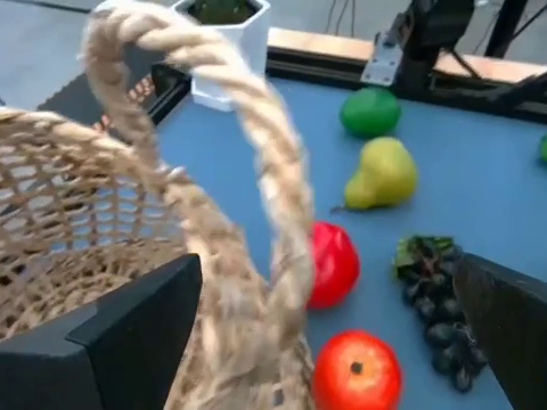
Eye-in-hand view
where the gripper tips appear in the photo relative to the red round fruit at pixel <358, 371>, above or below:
above
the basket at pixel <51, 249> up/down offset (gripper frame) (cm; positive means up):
-12
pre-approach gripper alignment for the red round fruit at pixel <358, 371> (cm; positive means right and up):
(+4, -15)
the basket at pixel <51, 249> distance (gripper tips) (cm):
38
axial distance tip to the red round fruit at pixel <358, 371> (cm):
12
